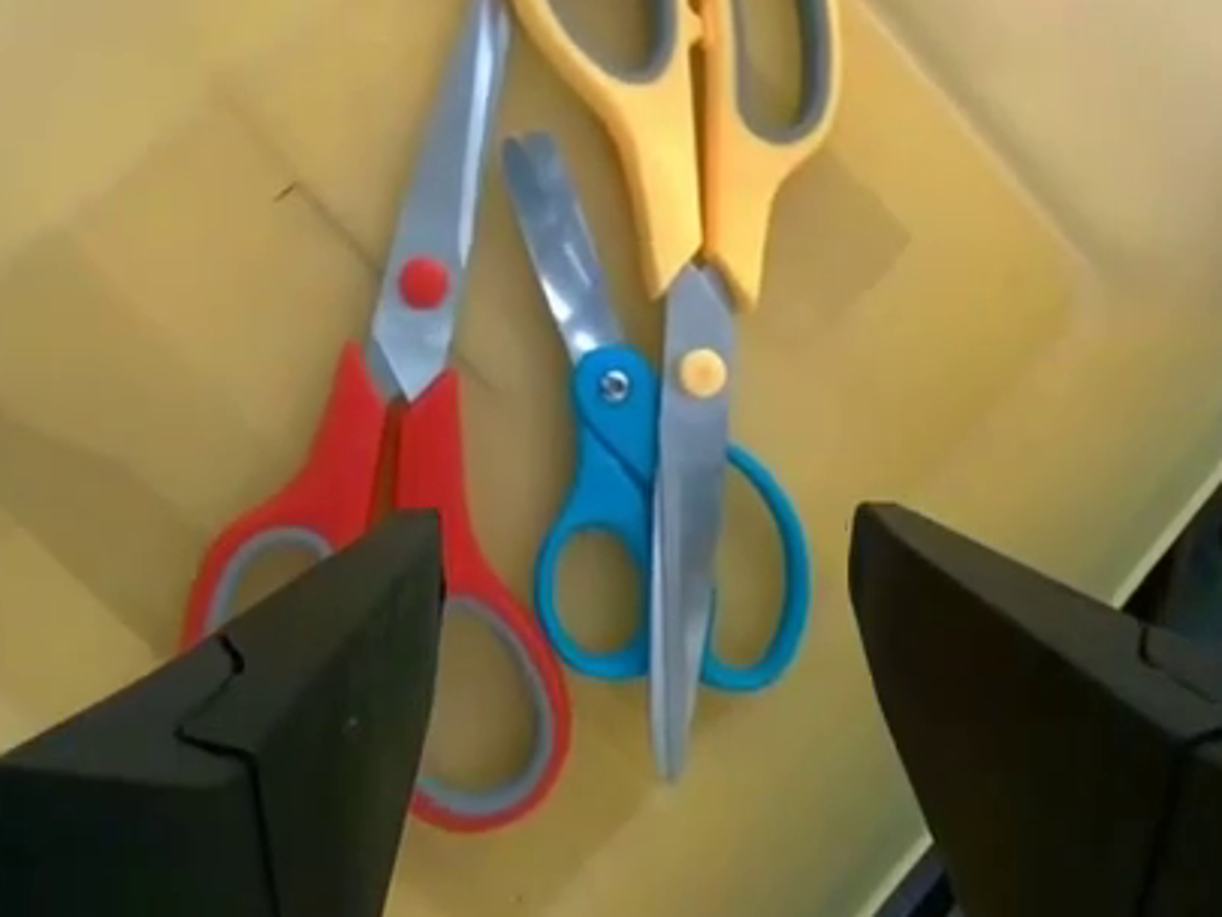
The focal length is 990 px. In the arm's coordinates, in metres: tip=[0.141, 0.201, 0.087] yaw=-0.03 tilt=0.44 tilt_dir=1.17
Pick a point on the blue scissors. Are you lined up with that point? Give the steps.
Blue scissors: pixel (629, 505)
Going straight down, the gripper lands at: (547, 500)
Offset right in the image: about 0.016 m
Offset up in the image: about -0.002 m
Image right, in the arm's axes = (cos(yaw), sin(yaw)) = (cos(-0.03), sin(-0.03)) = (1.000, -0.030)
Image up, in the arm's axes = (-sin(yaw), cos(yaw)) = (0.030, 1.000)
Move = offset right * image right + offset up * image up = 0.016 * (1.000, -0.030) + (-0.002) * (0.030, 1.000) = (0.016, -0.002) m
New position = tip + move = (0.141, 0.201) + (0.016, -0.002) = (0.157, 0.199) m
Length of the move = sqrt(0.016^2 + (-0.002)^2) = 0.016 m
Lined up (within 0.02 m)? 0.016 < 0.02, so yes
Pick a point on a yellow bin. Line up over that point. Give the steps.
Yellow bin: pixel (10, 218)
Going straight down, the gripper lands at: (547, 500)
Offset right in the image: about -0.105 m
Offset up in the image: about 0.054 m
Image right, in the arm's axes = (cos(yaw), sin(yaw)) = (cos(-0.03), sin(-0.03)) = (1.000, -0.030)
Image up, in the arm's axes = (-sin(yaw), cos(yaw)) = (0.030, 1.000)
Move = offset right * image right + offset up * image up = -0.105 * (1.000, -0.030) + 0.054 * (0.030, 1.000) = (-0.103, 0.057) m
New position = tip + move = (0.141, 0.201) + (-0.103, 0.057) = (0.038, 0.258) m
Length of the move = sqrt((-0.103)^2 + 0.057^2) = 0.118 m
Lined up to begin with (within 0.02 m)? 0.118 >= 0.02, so no
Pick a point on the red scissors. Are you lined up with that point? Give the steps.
Red scissors: pixel (435, 475)
Going straight down, the gripper lands at: (547, 500)
Offset right in the image: about -0.023 m
Offset up in the image: about 0.005 m
Image right, in the arm's axes = (cos(yaw), sin(yaw)) = (cos(-0.03), sin(-0.03)) = (1.000, -0.030)
Image up, in the arm's axes = (-sin(yaw), cos(yaw)) = (0.030, 1.000)
Move = offset right * image right + offset up * image up = -0.023 * (1.000, -0.030) + 0.005 * (0.030, 1.000) = (-0.023, 0.006) m
New position = tip + move = (0.141, 0.201) + (-0.023, 0.006) = (0.118, 0.207) m
Length of the move = sqrt((-0.023)^2 + 0.006^2) = 0.024 m
Lined up (within 0.02 m)? 0.024 >= 0.02, so no
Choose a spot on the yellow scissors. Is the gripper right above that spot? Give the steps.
Yellow scissors: pixel (689, 67)
Going straight down, the gripper lands at: (547, 500)
Offset right in the image: about 0.031 m
Offset up in the image: about 0.094 m
Image right, in the arm's axes = (cos(yaw), sin(yaw)) = (cos(-0.03), sin(-0.03)) = (1.000, -0.030)
Image up, in the arm's axes = (-sin(yaw), cos(yaw)) = (0.030, 1.000)
Move = offset right * image right + offset up * image up = 0.031 * (1.000, -0.030) + 0.094 * (0.030, 1.000) = (0.034, 0.093) m
New position = tip + move = (0.141, 0.201) + (0.034, 0.093) = (0.175, 0.294) m
Length of the move = sqrt(0.034^2 + 0.093^2) = 0.099 m
Lined up (within 0.02 m)? 0.099 >= 0.02, so no
